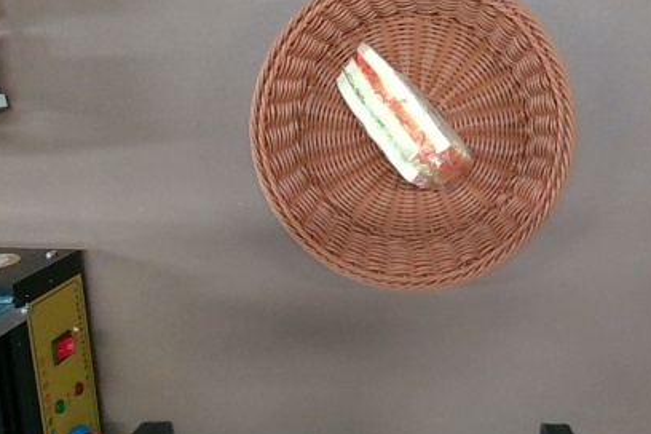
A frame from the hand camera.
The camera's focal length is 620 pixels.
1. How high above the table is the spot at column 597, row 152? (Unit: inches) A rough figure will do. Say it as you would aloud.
zero inches
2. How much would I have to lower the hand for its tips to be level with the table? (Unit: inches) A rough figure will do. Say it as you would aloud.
nineteen inches
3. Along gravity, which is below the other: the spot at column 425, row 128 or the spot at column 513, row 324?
the spot at column 513, row 324
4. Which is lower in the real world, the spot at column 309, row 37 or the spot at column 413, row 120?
the spot at column 309, row 37
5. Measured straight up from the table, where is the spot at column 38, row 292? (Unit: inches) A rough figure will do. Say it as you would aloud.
three inches
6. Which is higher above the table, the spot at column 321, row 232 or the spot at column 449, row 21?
the spot at column 321, row 232
